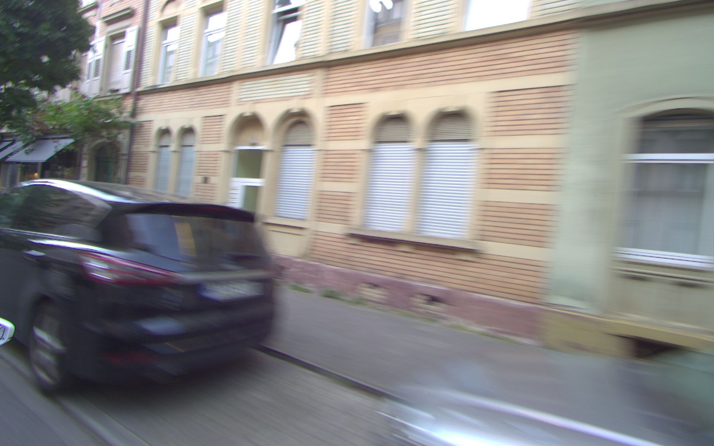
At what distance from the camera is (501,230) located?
5721mm

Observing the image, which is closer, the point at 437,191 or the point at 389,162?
the point at 437,191

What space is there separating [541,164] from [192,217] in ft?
15.9

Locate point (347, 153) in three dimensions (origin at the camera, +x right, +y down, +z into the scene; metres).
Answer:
(-0.21, -1.52, 7.30)

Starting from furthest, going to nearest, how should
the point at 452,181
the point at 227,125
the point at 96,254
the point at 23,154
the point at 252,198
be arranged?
the point at 23,154, the point at 252,198, the point at 227,125, the point at 452,181, the point at 96,254

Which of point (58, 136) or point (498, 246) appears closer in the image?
point (498, 246)

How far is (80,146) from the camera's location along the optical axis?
12.6 meters

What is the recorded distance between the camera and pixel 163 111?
10.7 meters

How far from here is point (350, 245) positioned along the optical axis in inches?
281

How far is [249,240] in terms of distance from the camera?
3.50m

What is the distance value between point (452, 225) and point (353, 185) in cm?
206

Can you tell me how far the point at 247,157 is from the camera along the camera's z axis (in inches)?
385

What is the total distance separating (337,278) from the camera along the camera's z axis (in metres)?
7.19

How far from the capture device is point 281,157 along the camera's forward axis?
844cm

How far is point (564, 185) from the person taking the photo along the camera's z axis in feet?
17.4

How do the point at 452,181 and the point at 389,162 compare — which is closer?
the point at 452,181

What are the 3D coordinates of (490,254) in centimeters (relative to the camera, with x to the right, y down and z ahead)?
(208, 33, 579)

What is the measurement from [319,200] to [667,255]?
567 cm

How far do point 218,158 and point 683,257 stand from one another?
365 inches

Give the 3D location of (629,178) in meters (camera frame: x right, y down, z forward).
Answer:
(3.72, -0.72, 5.04)

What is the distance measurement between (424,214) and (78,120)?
10.3 m

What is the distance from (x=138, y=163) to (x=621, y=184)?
1216 cm

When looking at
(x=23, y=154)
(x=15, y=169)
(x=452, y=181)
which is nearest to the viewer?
(x=452, y=181)
